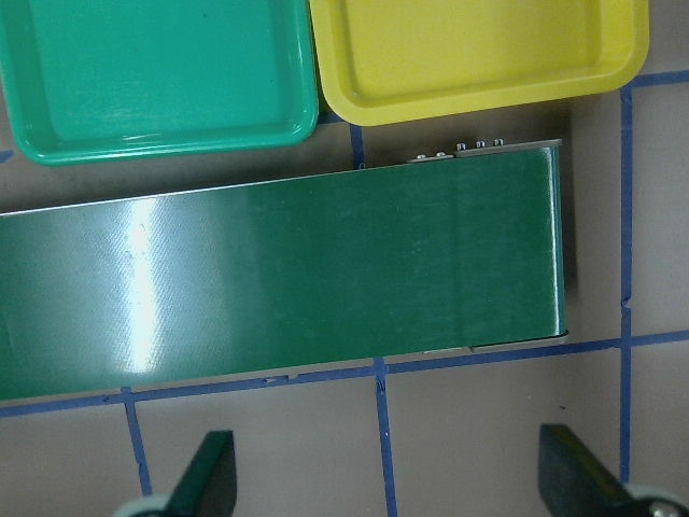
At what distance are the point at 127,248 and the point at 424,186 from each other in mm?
231

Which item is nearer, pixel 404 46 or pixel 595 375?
pixel 404 46

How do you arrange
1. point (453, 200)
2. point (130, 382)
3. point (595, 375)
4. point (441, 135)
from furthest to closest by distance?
point (595, 375), point (441, 135), point (130, 382), point (453, 200)

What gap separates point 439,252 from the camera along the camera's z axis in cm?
38.6

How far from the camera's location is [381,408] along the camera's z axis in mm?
484

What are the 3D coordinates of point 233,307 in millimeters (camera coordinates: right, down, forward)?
(-89, 38, 394)

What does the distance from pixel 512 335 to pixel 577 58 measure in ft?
0.79

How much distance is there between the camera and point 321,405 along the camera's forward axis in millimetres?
483

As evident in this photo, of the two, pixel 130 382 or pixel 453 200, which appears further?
pixel 130 382

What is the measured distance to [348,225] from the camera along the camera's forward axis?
38.1cm

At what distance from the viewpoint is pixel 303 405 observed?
48.3 cm

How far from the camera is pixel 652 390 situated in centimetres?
48.6

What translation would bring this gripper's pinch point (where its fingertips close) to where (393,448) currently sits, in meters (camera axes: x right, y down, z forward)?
(0.034, 0.130, 0.334)

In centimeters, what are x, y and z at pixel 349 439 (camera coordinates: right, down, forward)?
(0.3, 17.8, 49.1)

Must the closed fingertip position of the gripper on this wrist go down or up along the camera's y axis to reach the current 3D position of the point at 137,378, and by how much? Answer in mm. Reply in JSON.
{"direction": "down", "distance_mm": 39}

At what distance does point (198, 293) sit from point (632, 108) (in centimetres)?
39.8

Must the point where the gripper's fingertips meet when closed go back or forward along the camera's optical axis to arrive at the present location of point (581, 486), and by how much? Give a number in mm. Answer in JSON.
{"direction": "back", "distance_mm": 42}

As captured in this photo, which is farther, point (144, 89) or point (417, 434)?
point (417, 434)

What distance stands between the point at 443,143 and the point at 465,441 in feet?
0.94

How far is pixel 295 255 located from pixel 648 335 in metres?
0.35

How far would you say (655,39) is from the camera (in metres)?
0.42

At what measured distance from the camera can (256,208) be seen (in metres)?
0.38

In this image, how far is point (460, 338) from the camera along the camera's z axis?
1.309 ft

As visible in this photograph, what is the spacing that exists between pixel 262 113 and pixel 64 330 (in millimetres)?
238

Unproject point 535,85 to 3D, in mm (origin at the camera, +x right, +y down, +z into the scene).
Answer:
(151, -138, 400)

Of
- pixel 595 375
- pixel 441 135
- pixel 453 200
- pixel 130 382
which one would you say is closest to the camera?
pixel 453 200

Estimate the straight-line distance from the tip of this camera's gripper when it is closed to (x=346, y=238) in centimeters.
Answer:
23.5
